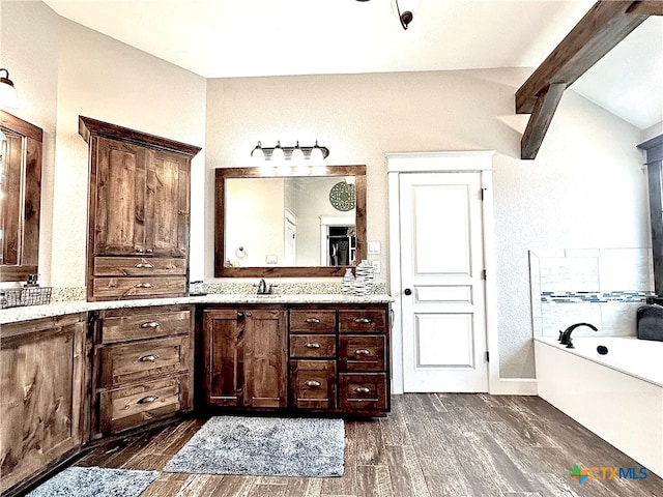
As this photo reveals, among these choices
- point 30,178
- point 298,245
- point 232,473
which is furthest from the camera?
point 298,245

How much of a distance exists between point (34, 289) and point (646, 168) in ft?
16.1

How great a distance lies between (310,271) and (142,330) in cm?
145

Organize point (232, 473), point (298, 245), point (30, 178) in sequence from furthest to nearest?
point (298, 245) → point (30, 178) → point (232, 473)

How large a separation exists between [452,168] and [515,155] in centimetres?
59

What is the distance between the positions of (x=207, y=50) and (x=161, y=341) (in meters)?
2.38

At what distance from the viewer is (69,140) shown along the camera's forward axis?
9.26 ft

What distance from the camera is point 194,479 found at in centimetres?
203

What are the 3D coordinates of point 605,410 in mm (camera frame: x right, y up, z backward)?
(1738, -1028, -2439)

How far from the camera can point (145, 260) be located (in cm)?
284

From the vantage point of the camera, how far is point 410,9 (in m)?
2.06

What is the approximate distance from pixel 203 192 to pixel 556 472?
10.9 feet

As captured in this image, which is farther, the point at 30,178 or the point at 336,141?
the point at 336,141

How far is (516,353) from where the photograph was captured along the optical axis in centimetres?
340

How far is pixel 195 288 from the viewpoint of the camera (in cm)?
330

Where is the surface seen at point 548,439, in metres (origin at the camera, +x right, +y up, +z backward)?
(1.39, -1.22, -2.46)

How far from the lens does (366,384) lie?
110 inches

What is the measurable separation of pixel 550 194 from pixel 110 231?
3.62 m

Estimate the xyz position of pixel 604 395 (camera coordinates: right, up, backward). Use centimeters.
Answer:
(174, -94, -246)

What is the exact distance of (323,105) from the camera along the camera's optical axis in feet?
11.8

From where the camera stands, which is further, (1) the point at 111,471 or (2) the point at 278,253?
(2) the point at 278,253

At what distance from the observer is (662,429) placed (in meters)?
2.01

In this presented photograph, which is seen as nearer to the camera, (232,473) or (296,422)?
(232,473)
